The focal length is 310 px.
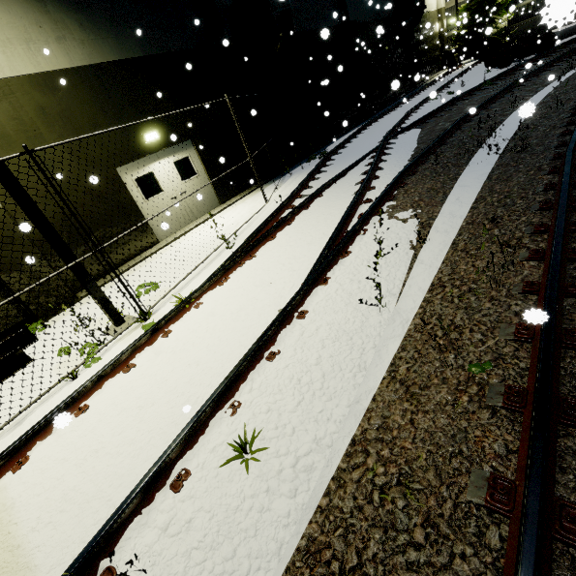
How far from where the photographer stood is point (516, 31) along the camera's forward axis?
29711 mm

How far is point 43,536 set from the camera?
2.59 m

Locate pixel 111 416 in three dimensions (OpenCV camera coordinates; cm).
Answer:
(-203, 148, 357)

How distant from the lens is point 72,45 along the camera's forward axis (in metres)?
8.14

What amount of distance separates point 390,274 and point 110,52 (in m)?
10.2

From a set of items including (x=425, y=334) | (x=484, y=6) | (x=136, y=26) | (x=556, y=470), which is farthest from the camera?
(x=484, y=6)

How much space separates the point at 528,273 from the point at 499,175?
11.6ft

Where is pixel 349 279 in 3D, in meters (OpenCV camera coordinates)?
(0.86, -0.12, 4.31)

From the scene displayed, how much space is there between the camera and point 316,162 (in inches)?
470

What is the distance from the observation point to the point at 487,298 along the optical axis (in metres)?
3.22

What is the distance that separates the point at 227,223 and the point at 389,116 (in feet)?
39.1

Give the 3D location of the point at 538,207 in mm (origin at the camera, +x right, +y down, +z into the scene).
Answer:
(3428, -1101, 4218)

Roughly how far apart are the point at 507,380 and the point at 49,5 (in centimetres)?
1212

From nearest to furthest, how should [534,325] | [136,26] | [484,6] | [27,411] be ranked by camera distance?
[534,325] < [27,411] < [136,26] < [484,6]

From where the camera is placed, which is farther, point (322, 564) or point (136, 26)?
point (136, 26)

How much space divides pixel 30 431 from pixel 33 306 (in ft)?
17.2

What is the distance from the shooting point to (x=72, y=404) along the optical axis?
12.8ft

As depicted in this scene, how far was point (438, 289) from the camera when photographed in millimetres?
3729

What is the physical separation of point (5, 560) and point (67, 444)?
3.35 ft

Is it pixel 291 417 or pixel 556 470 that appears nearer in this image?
pixel 556 470

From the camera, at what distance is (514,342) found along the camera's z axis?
265 cm

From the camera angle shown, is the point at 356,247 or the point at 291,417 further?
the point at 356,247

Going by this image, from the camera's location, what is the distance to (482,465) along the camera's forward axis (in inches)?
78.2
